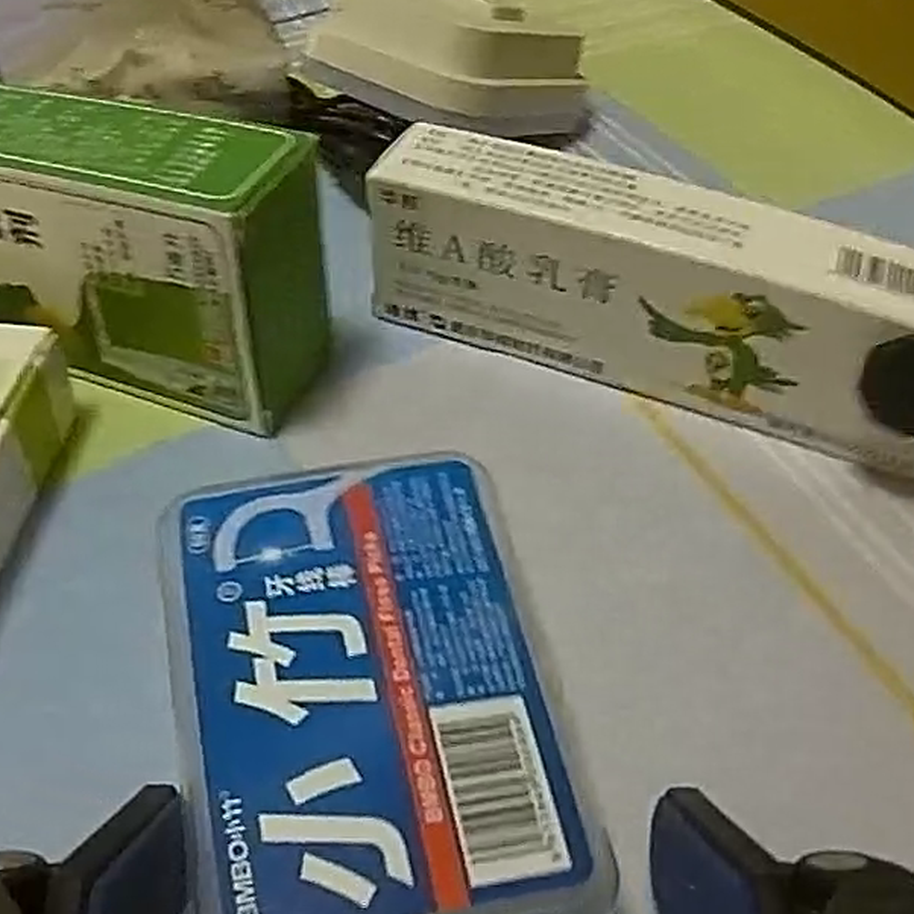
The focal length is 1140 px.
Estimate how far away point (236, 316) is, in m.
0.203
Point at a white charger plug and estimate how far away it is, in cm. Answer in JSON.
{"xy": [451, 59], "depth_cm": 26.1}
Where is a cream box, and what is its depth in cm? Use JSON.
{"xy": [664, 293], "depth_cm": 21.5}
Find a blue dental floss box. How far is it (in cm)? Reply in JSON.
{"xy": [389, 717], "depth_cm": 14.7}
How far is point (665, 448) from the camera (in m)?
0.228
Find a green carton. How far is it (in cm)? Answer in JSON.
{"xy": [100, 248], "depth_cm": 20.5}
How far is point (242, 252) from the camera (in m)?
0.193
